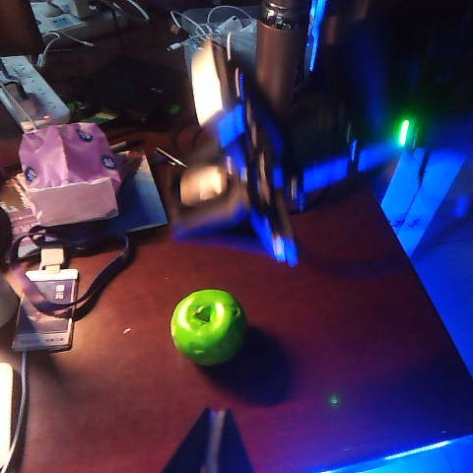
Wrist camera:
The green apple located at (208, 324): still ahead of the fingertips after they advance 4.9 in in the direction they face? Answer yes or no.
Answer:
Yes.
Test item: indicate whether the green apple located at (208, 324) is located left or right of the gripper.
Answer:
I'd say left.
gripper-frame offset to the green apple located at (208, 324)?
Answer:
The gripper should go 1.8 in to the left, 8.8 in down and 11.7 in forward.
